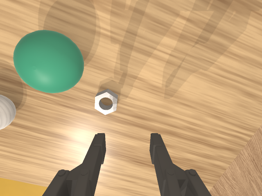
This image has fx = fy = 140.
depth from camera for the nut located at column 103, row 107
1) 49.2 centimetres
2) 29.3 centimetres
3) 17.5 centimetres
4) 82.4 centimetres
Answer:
3
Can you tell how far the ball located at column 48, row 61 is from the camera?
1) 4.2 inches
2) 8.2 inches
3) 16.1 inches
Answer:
1
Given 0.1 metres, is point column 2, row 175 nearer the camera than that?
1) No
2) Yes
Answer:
1
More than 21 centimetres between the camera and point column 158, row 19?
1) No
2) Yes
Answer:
1
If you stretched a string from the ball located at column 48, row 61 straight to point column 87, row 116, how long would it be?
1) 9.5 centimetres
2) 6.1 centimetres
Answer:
1
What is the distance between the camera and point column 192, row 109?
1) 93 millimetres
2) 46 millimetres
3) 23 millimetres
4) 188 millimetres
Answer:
4
